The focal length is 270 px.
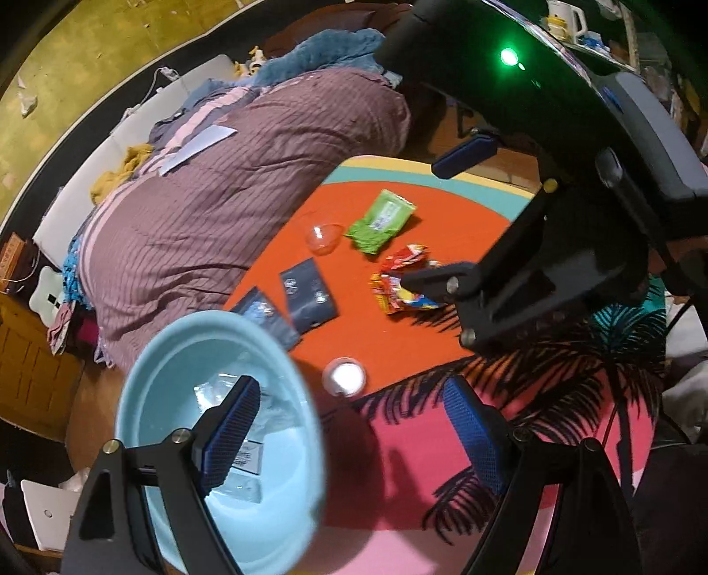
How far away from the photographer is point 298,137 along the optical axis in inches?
24.00

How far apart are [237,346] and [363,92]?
94.5cm

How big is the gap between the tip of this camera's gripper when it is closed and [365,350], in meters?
0.152

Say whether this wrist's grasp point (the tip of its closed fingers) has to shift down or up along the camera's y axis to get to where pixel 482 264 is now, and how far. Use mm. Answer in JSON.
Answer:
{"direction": "up", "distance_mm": 51}

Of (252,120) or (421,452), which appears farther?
(252,120)

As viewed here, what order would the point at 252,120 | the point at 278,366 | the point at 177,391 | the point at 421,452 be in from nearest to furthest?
the point at 278,366, the point at 421,452, the point at 177,391, the point at 252,120

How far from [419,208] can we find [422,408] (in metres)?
0.262

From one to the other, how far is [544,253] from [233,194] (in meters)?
0.623

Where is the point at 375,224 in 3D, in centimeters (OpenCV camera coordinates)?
(3.4, -10.8, 34.6)

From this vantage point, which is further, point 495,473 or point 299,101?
point 299,101

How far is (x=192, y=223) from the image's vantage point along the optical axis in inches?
19.36

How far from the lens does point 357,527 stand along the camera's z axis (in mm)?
197

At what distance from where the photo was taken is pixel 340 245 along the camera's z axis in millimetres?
357

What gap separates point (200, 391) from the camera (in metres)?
0.289

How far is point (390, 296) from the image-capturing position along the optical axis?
273 millimetres

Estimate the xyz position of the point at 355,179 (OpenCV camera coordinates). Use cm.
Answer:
(1.0, -21.1, 42.0)

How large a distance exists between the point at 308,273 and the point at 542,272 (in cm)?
30.0

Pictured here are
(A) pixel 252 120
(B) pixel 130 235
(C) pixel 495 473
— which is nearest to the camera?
(C) pixel 495 473

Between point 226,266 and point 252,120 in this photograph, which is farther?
point 252,120

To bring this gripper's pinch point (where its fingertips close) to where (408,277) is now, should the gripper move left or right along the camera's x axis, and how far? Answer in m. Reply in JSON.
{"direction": "right", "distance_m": 0.031}

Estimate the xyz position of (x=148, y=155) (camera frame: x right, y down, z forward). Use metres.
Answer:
(-1.134, -0.850, 1.043)

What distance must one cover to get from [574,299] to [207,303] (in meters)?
0.525

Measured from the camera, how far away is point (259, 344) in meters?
0.205

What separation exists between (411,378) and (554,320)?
19.6cm

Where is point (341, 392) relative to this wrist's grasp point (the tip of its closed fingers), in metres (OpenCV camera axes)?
(-0.007, 0.053, 0.134)

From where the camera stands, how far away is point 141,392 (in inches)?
9.52

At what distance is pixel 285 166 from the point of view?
59.2 centimetres
